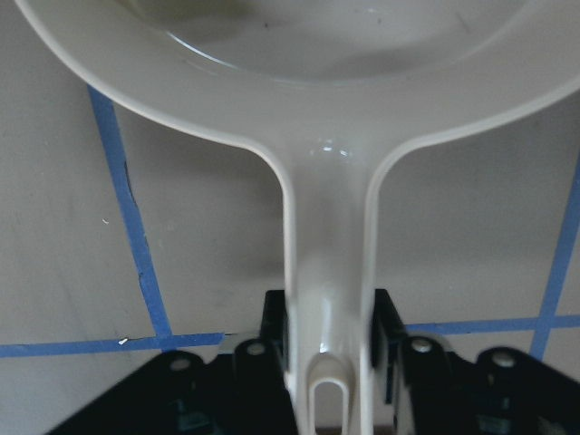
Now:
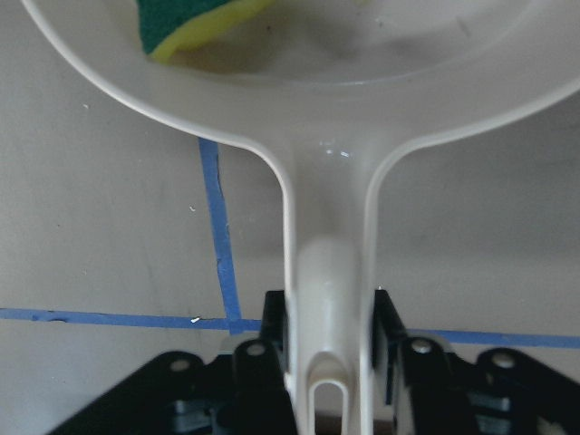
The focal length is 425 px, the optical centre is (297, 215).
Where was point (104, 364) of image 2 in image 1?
[30, 401]
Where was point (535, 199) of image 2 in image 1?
[450, 184]
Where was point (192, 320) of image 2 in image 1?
[120, 342]
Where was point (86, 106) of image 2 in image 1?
out of view
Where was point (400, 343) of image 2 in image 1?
on the gripper
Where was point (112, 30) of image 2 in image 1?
out of view
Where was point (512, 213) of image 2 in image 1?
[430, 199]
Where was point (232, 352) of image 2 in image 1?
on the gripper
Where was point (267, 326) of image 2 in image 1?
on the gripper
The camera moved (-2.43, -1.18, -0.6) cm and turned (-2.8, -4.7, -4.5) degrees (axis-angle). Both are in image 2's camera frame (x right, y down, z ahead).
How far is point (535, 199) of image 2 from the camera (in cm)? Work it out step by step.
In image 1: (450, 184)
Lens distortion: small
Without the rotation = (450, 184) rotated by (2.8, 4.7, 4.5) degrees = (494, 176)
Shift in x = 494 − 535 = -41 px
Pixels from centre = 494 − 297 = 197 px
Depth = (focal length × move right − pixels from centre × move ahead) ÷ shift = (425 × (-2.43) − 197 × (-0.6)) ÷ (-41) = (-1032.75 − (-118.2)) ÷ (-41) = -914.55 ÷ (-41) = 22.3 cm
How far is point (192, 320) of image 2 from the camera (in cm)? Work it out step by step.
In image 1: (120, 342)
Lens distortion: small
Without the rotation = (120, 342) rotated by (2.8, 4.7, 4.5) degrees = (153, 304)
Shift in x = 153 − 192 = -39 px
Pixels from centre = 153 − 297 = -144 px
Depth = (focal length × move right − pixels from centre × move ahead) ÷ shift = (425 × (-2.43) − (-144) × (-0.6)) ÷ (-39) = (-1032.75 − 86.4) ÷ (-39) = -1119.15 ÷ (-39) = 28.7 cm
